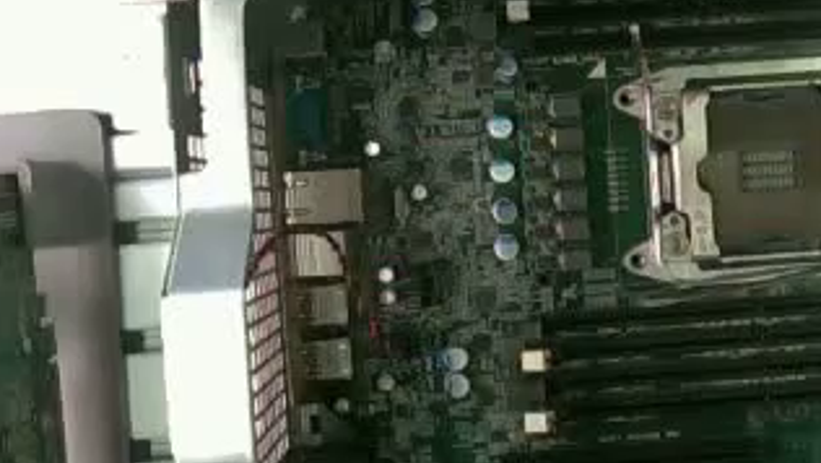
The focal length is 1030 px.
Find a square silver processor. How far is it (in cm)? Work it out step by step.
Location: (767, 146)
Edge pixels: (759, 60), (773, 278)
Size in the image = sqrt((773 - 759)^2 + (278 - 60)^2) = 218 px
Physical size ≈ 7.6 cm
Distance from the camera = focal length * physical size / size in the image = 1030 * 7.6 / 218 = 35.9 cm
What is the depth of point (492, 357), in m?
0.355
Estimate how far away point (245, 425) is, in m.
0.204
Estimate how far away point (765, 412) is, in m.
0.356
